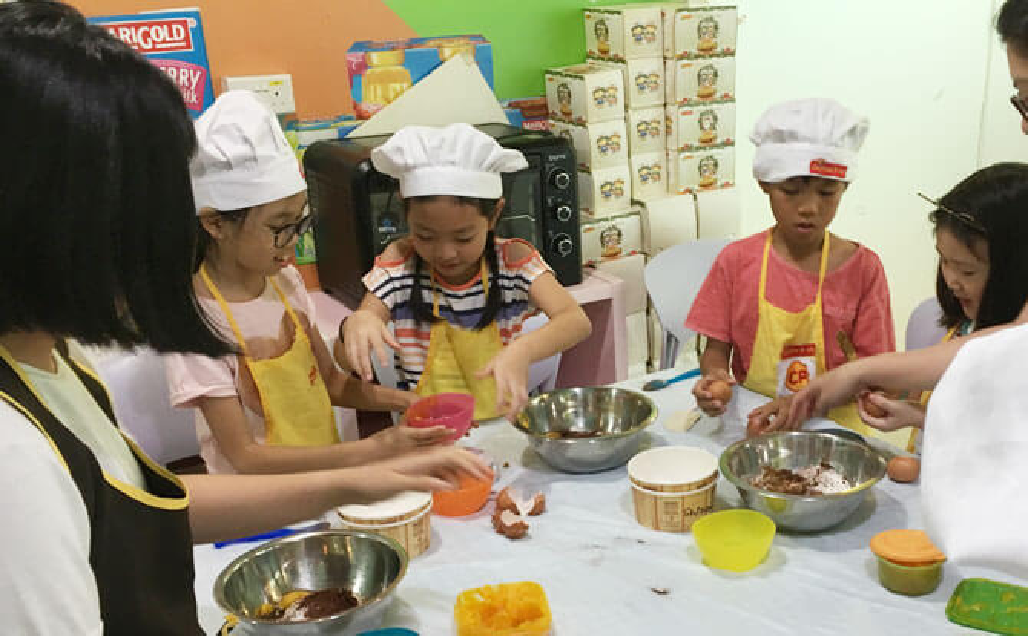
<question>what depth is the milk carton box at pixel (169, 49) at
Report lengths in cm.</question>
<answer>About 277.3 cm.</answer>
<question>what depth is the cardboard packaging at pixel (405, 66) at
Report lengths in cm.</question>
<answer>About 288.2 cm.</answer>
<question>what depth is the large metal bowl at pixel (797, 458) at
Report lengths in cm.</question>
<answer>About 198.5 cm.</answer>
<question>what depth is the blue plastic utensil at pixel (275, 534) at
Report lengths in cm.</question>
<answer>About 186.7 cm.</answer>
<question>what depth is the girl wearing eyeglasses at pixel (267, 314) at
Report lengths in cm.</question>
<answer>About 217.5 cm.</answer>
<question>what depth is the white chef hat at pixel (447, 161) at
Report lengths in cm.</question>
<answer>About 220.6 cm.</answer>
